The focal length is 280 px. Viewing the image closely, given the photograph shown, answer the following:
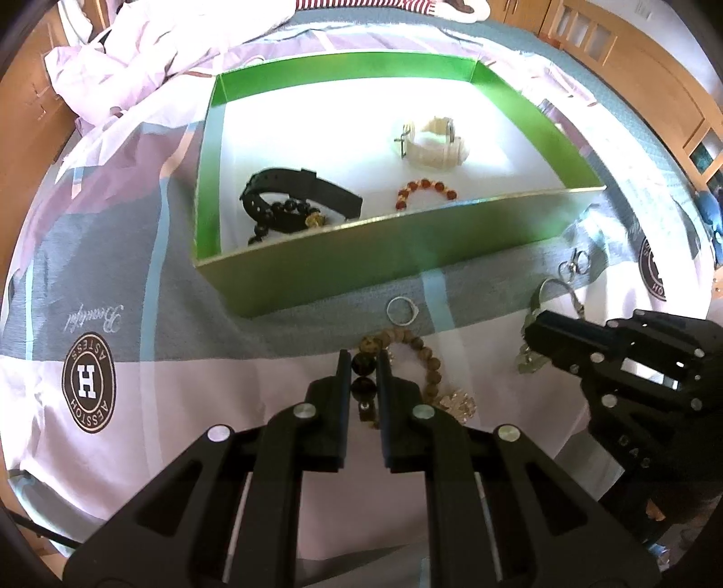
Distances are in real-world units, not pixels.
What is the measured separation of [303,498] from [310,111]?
0.32 m

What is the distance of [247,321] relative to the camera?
0.526ft

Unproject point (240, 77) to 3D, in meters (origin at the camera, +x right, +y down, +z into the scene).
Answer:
(-0.107, -0.188, 0.176)

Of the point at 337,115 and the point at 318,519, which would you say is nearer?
the point at 318,519

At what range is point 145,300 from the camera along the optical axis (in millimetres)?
160

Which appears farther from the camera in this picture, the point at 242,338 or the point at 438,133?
the point at 438,133

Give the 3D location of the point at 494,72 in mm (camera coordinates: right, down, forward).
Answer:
(141, -229, 201)

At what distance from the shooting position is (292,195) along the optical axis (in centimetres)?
14.7

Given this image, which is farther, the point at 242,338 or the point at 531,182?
the point at 531,182

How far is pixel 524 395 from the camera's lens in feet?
0.50

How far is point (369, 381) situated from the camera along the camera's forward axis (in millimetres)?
126

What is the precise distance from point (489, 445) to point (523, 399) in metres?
0.12

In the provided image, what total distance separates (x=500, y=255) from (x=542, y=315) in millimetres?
71

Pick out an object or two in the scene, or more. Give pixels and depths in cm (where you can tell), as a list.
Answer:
- pale green stone chain (531, 359)
- gold ornament (457, 402): 14.3 cm
- red bead bracelet (424, 192)
- white watch (433, 142)
- green box (398, 253): 14.2 cm
- black watch (298, 194): 14.7 cm

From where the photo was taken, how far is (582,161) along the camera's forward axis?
0.15 meters

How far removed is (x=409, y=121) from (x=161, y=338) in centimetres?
26.6

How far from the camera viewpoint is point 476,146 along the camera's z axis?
0.794ft

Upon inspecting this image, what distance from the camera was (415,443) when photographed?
6.9cm
